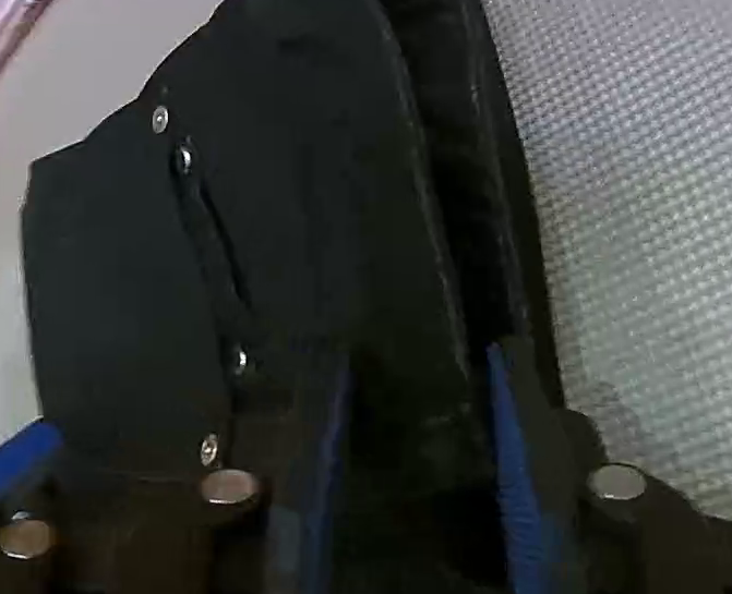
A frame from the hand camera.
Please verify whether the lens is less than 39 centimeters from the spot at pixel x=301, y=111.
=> Yes.
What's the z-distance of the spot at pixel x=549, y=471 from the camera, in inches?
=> 3
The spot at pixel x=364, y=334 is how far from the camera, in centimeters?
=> 14
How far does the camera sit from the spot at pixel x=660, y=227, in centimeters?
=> 14
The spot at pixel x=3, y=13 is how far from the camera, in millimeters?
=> 539
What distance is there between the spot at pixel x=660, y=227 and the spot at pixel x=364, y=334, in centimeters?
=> 7
